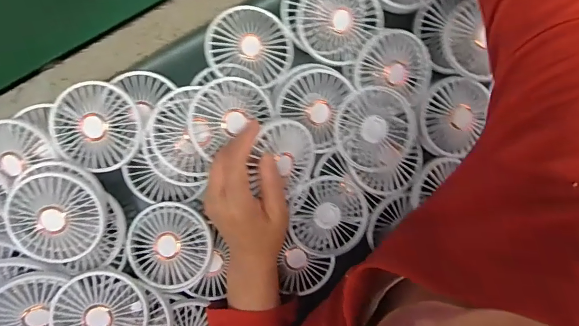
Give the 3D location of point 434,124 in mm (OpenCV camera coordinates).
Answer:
(163, -43, 429)

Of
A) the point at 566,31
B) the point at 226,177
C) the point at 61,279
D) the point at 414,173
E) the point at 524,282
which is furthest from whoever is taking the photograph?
the point at 414,173

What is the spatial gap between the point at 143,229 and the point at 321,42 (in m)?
0.274

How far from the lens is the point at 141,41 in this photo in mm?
405

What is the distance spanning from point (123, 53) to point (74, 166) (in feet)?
0.423

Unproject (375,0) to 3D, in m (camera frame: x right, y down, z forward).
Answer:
(0.090, -0.170, 0.400)

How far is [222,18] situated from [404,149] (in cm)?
23.7

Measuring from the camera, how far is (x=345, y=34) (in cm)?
40.2

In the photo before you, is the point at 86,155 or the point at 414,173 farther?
the point at 414,173

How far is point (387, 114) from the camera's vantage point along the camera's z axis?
0.419 meters

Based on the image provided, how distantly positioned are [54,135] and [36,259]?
0.398ft

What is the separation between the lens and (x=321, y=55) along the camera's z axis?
1.324 ft

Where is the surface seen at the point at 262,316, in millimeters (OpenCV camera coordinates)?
(-29, 164, 407)

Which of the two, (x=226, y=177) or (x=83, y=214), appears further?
(x=83, y=214)

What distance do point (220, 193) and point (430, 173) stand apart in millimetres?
231

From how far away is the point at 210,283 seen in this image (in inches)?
16.66

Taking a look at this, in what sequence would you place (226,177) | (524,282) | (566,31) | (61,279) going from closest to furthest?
(524,282) < (566,31) < (226,177) < (61,279)

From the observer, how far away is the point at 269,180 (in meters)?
0.352

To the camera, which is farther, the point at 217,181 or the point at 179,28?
the point at 179,28

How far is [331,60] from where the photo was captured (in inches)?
15.88

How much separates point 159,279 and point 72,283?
79 mm

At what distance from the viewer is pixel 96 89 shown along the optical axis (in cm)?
37.7

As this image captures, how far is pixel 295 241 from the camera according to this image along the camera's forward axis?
41.8 centimetres
